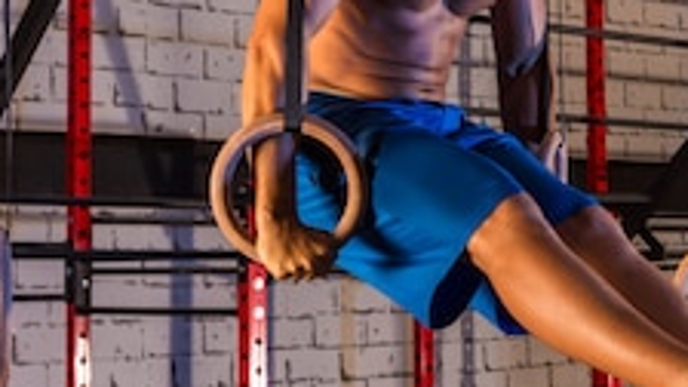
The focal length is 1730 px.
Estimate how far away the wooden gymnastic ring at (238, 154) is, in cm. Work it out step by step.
Opposite edges: (206, 187), (367, 187)
Physical size ≈ 20.2 cm
Size in pixels = 367 - 206 = 161 px
Depth = focal length · physical size / size in pixels = 1730 · 20.2 / 161 = 217.1 cm
